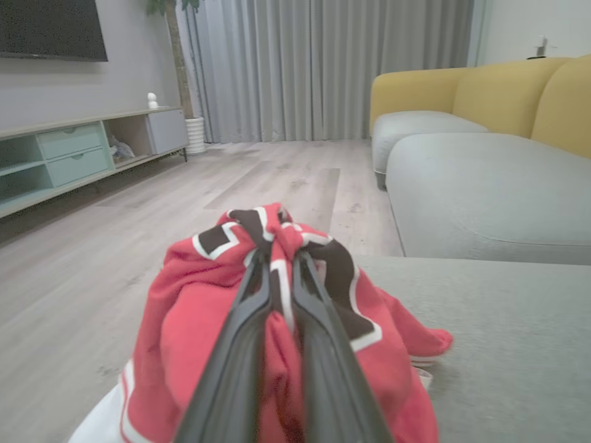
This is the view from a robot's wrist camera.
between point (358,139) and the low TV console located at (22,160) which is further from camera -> Point (358,139)
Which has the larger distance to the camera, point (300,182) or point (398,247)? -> Point (300,182)
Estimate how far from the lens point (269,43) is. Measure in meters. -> About 3.38 m
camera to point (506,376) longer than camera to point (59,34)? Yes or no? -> No
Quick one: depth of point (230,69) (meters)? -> About 3.55 m
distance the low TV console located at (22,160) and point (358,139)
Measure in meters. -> About 3.06 m
